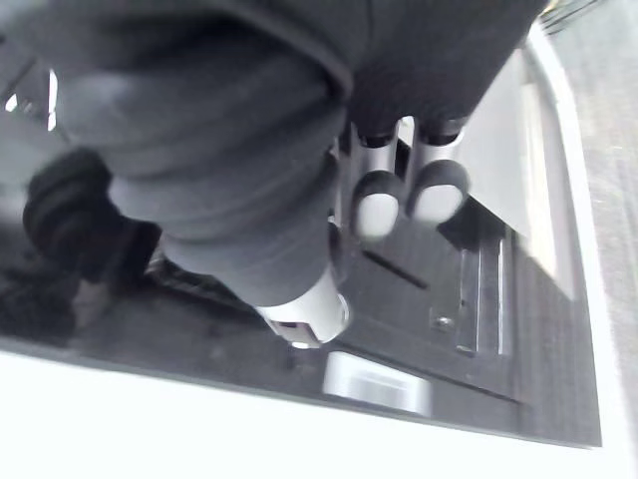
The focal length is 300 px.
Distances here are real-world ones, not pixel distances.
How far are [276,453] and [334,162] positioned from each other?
0.121m

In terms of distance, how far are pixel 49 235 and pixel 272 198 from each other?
61 millimetres

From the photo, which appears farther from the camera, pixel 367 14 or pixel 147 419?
pixel 147 419

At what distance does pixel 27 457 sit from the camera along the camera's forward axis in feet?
0.286

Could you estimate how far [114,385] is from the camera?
0.344 feet

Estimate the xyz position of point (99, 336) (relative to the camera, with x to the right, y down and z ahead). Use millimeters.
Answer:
(-54, 21, 76)

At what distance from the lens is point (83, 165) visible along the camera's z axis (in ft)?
0.368

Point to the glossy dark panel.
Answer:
(439,290)

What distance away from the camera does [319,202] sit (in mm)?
64

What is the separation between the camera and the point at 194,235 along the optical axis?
57mm

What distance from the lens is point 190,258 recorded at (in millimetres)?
61

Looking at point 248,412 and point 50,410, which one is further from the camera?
point 248,412

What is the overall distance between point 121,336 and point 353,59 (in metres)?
0.088

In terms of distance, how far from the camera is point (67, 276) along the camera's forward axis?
0.245ft

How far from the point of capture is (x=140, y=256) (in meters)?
0.121

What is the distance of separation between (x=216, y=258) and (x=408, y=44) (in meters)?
0.059

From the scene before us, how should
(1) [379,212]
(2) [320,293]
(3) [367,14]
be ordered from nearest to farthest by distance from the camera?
(3) [367,14], (2) [320,293], (1) [379,212]

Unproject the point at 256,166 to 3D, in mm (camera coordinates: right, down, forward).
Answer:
(-9, -14, 48)
